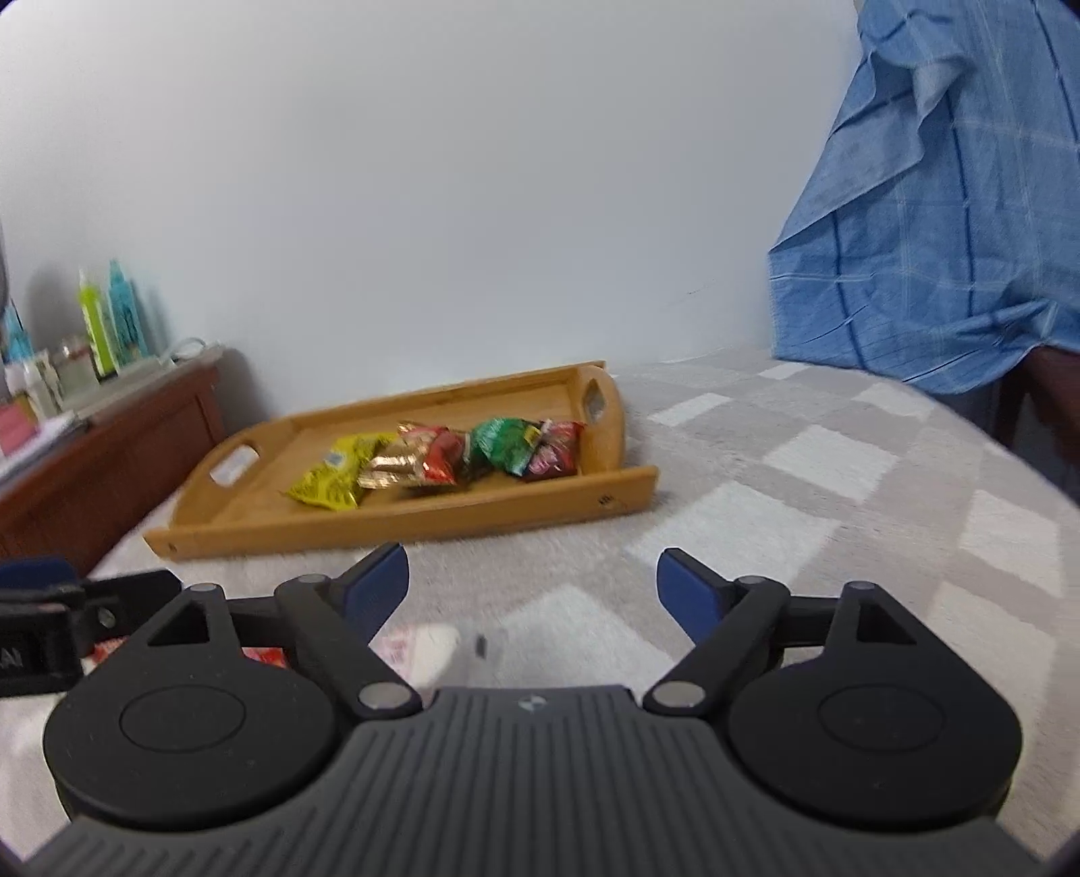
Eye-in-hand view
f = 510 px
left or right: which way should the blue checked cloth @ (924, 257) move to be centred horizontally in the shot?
left
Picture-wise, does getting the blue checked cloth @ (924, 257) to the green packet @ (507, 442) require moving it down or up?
down
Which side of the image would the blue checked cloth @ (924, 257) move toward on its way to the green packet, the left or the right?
left
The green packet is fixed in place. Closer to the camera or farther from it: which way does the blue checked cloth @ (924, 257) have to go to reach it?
closer
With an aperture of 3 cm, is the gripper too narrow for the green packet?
Yes.
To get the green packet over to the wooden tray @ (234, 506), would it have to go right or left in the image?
left
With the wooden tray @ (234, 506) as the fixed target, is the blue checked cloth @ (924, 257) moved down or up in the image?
down
